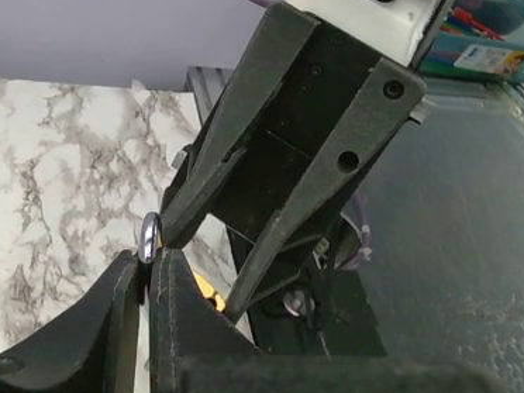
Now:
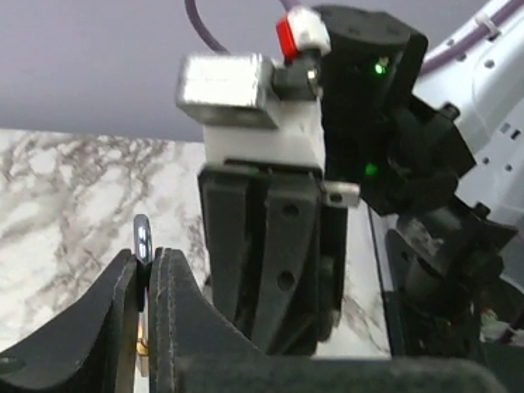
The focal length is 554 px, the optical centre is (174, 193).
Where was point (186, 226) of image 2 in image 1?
[18, 172]
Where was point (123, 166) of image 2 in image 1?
out of view
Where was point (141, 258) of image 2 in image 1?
on the gripper
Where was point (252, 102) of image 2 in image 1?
moved
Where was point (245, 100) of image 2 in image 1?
moved
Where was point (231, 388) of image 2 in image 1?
on the gripper
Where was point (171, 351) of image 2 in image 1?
on the gripper
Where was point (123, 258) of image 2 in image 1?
on the gripper
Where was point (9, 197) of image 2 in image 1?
out of view
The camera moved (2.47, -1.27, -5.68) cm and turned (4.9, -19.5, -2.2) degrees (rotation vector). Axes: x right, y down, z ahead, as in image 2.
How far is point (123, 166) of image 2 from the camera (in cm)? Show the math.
In image 1: out of view, so can't triangulate
Depth by eye ≈ 75.7 cm
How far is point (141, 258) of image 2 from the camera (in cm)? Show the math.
In image 1: it moves with the camera, so can't triangulate
Depth by eye ≈ 13.5 cm
